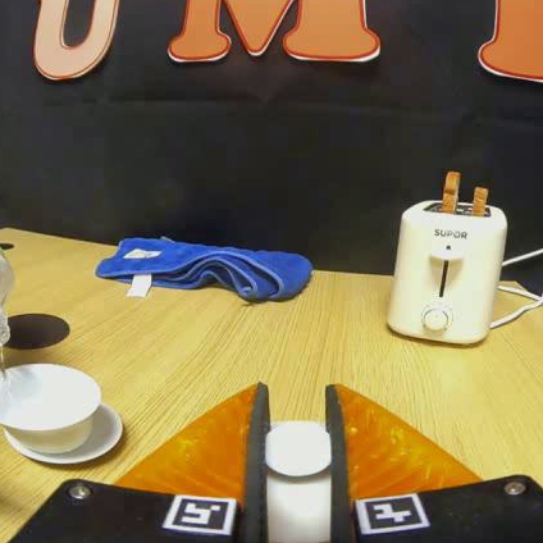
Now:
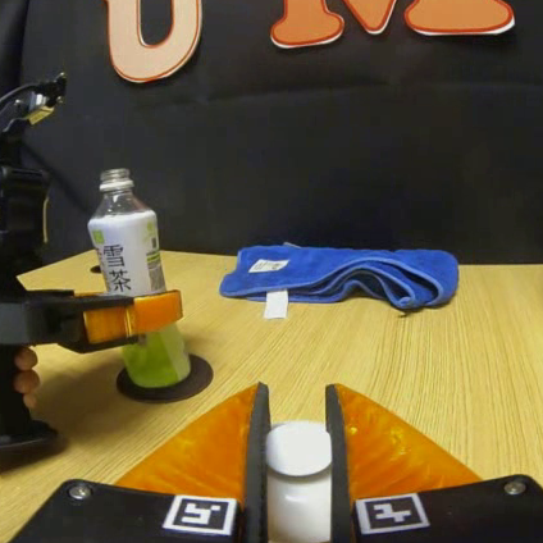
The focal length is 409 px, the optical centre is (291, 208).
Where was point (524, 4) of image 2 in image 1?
[394, 35]
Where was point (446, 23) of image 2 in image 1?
[317, 50]
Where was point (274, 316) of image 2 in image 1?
[134, 296]
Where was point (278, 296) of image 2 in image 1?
[142, 279]
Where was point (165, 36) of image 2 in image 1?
[82, 40]
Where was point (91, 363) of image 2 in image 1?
out of view
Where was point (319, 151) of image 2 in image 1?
[196, 156]
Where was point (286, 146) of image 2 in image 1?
[168, 149]
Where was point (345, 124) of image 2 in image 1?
[220, 134]
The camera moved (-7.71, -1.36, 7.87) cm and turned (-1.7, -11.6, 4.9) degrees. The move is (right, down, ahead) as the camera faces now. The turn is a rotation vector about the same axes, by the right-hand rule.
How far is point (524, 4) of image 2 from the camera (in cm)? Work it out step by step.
In image 1: (394, 35)
Lens distortion: too large to triangulate
Estimated depth ≈ 42.3 cm
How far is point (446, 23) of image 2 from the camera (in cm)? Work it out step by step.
In image 1: (317, 50)
Lens distortion: too large to triangulate
Estimated depth ≈ 48.7 cm
